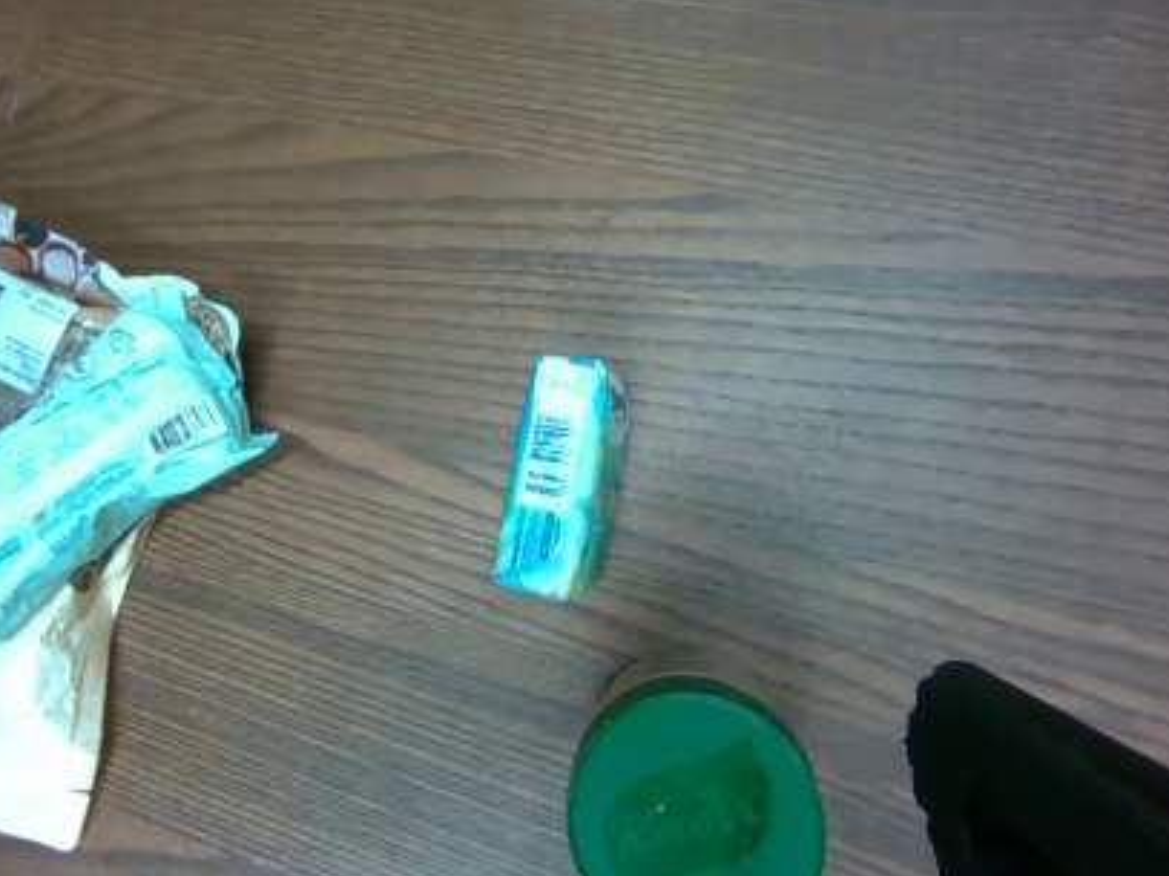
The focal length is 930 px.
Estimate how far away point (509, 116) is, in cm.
37.0
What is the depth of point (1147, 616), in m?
0.293
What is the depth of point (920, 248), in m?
0.327
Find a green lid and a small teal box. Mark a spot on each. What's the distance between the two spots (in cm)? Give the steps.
Green lid: at (690, 799), depth ≈ 23.6 cm
Small teal box: at (575, 415), depth ≈ 29.1 cm
Difference across the image ≈ 9.8 cm
Depth difference = 29.1 - 23.6 = 5.5 cm
Straight-line distance = √(difference across the image² + depth difference²) = √(9.8² + 5.5²) = 11.2 cm
